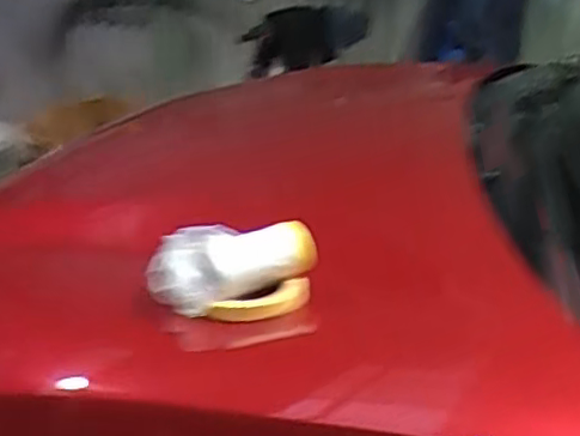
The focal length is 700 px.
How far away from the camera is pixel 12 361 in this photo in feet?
3.494

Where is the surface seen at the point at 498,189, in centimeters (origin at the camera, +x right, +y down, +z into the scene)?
(32.7, -4.4, 109.2)

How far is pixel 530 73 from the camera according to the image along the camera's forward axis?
1664 millimetres

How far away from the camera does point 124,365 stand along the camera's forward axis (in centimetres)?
74.7

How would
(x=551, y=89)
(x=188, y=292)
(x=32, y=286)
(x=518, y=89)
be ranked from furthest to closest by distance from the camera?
1. (x=518, y=89)
2. (x=551, y=89)
3. (x=32, y=286)
4. (x=188, y=292)

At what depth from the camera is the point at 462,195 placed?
1.070 metres

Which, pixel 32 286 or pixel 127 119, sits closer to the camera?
pixel 32 286

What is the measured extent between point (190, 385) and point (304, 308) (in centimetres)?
14.2

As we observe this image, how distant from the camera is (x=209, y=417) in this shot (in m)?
0.550

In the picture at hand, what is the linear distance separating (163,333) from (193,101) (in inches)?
43.67

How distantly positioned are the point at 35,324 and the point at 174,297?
1.496 feet

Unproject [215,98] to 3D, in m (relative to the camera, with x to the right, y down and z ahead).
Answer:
(-0.178, -0.286, 1.688)

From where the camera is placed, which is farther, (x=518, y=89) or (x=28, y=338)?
(x=518, y=89)

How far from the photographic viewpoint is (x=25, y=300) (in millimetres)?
1047

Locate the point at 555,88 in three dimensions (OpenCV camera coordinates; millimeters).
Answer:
(562, -275, 1470)

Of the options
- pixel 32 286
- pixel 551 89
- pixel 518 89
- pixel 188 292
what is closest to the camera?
pixel 188 292

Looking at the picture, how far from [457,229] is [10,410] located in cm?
65.9

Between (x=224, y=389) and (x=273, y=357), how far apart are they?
0.064m

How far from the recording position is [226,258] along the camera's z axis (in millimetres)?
731

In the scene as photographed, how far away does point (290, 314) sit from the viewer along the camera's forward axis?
0.676 metres

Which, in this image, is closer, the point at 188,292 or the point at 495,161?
the point at 188,292

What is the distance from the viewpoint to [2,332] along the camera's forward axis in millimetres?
1073

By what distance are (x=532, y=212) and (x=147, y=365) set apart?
0.662m
